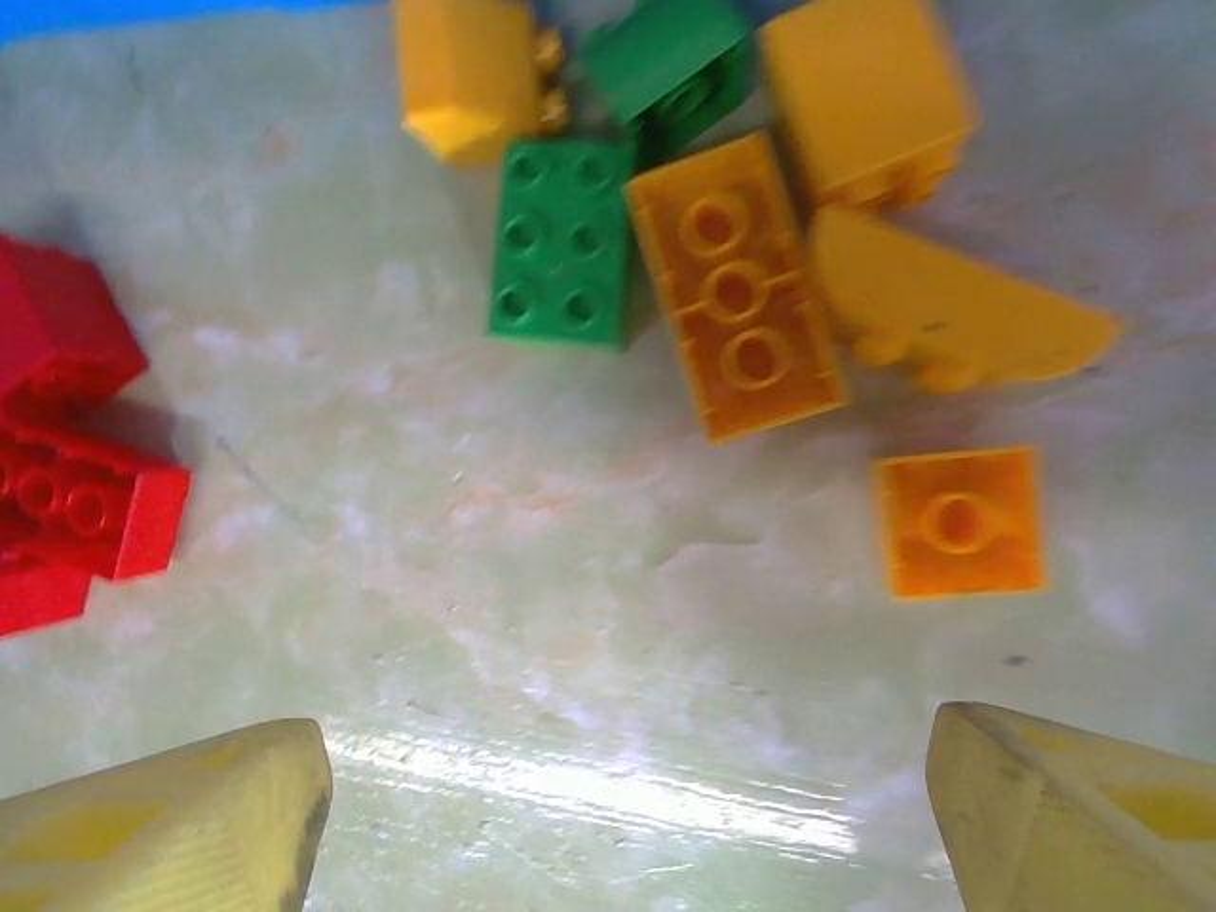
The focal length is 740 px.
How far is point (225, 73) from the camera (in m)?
0.212
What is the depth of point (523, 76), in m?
0.177
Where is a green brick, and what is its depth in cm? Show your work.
Pixel: (563, 219)
Opposite edges: (556, 341), (572, 139)
Apparent size = sqrt((572 - 556)^2 + (341 - 139)^2) = 203 px
Physical size: about 4.8 cm
Distance from the camera = focal length * physical size / apparent size = 740 * 4.8 / 203 = 17.5 cm
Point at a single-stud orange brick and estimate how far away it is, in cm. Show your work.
Pixel: (960, 512)
Opposite edges: (885, 529), (1039, 517)
Apparent size = sqrt((1039 - 885)^2 + (529 - 517)^2) = 154 px
Physical size: about 3.2 cm
Distance from the camera = focal length * physical size / apparent size = 740 * 3.2 / 154 = 15.4 cm
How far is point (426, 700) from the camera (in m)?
0.204
